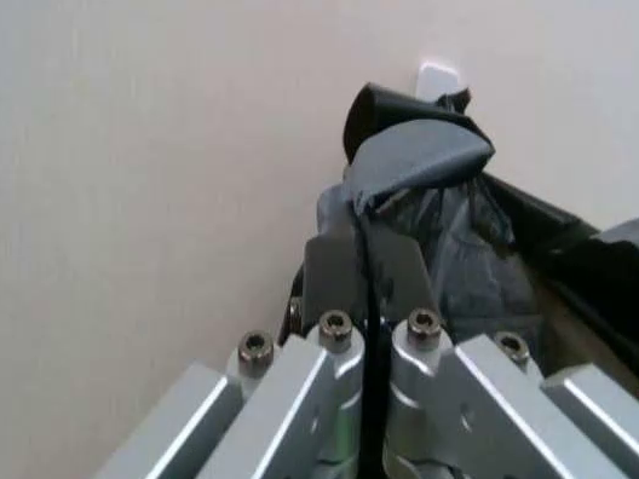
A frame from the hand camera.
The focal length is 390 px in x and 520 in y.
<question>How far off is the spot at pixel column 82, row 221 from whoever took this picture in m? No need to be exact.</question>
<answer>0.34 m</answer>
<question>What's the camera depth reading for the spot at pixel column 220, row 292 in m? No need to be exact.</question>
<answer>0.39 m</answer>
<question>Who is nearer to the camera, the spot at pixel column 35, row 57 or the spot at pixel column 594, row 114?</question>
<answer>the spot at pixel column 35, row 57</answer>
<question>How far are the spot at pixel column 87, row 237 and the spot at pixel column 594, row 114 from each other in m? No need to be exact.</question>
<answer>0.57 m</answer>
